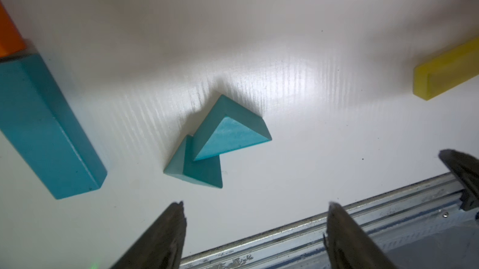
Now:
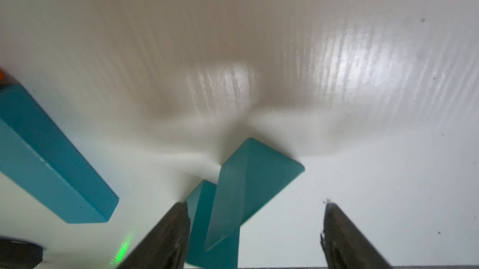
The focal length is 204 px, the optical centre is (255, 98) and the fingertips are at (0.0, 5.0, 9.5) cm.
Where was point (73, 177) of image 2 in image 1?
[74, 139]
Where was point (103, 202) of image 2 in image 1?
[96, 169]
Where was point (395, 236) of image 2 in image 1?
[337, 168]
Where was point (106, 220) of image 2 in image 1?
[99, 187]
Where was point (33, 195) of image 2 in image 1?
[30, 164]
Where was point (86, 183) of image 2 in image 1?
[82, 147]
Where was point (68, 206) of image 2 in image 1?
[64, 171]
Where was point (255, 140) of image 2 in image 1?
[227, 97]
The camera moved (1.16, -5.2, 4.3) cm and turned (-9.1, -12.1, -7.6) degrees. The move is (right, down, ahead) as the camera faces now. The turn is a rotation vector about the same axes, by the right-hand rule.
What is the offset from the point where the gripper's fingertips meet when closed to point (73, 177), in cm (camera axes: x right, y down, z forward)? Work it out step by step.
Same point in image 1: (74, 139)
Lens distortion: small
Without the rotation = (74, 139) rotated by (9.1, 12.1, 7.6) degrees = (140, 85)
Disparity in y = 85 - 177 = -92 px
Pixels from centre = 85 - 98 = -13 px
Depth = (focal length * move down - pixels from centre * move ahead) / disparity = (204 * (-5.2) - (-13) * 4.3) / (-92) = (-1060.8 - (-55.9)) / (-92) = -1004.9 / (-92) = 10.9 cm
Right of the camera ≈ -9.7 cm
Down from the camera ≈ 4.0 cm
Offset = (right, down, depth) - fingertips = (-9.7, 4.0, 10.9) - (0.0, 5.0, 9.5) = (-9.7, -1.0, 1.4) cm
Between the fingers? no
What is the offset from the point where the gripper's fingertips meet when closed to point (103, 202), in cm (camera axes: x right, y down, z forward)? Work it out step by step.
Same point in image 1: (96, 169)
Lens distortion: small
Without the rotation = (96, 169) rotated by (9.1, 12.1, 7.6) degrees = (155, 112)
Disparity in y = 112 - 202 = -90 px
Pixels from centre = 112 - 98 = 14 px
Depth = (focal length * move down - pixels from centre * move ahead) / disparity = (204 * (-5.2) - 14 * 4.3) / (-90) = (-1060.8 - 60.2) / (-90) = -1121 / (-90) = 12.5 cm
Right of the camera ≈ -9.4 cm
Down from the camera ≈ 5.9 cm
Offset = (right, down, depth) - fingertips = (-9.4, 5.9, 12.5) - (0.0, 5.0, 9.5) = (-9.4, 0.9, 3.0) cm
Between the fingers? no
